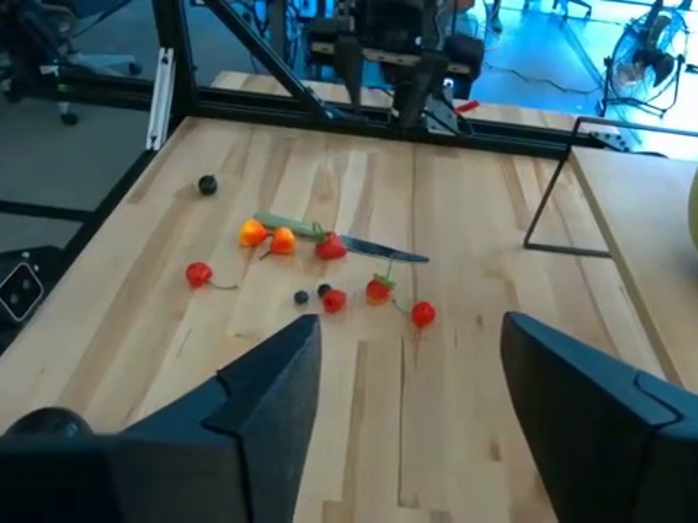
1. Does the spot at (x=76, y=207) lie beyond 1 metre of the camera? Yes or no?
yes
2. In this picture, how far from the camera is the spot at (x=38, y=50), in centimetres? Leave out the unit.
76.7
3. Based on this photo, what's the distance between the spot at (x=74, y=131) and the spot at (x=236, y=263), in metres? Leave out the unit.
2.200
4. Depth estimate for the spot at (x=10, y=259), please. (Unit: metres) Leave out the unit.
0.454
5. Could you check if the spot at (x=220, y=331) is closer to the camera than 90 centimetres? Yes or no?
yes
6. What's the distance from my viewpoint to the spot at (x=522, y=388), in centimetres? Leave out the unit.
10.2
